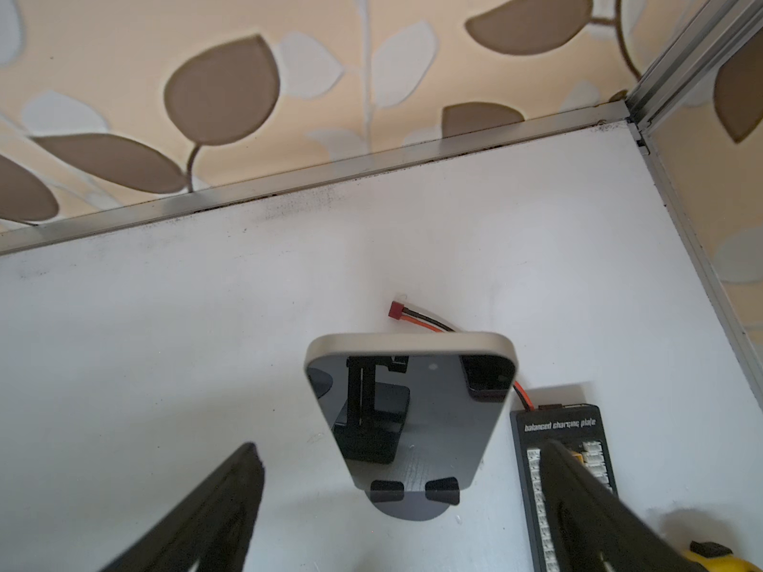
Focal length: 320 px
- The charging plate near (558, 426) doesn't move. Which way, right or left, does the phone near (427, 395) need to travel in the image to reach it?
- Right.
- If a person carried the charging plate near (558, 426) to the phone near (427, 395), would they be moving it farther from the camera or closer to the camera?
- Closer.
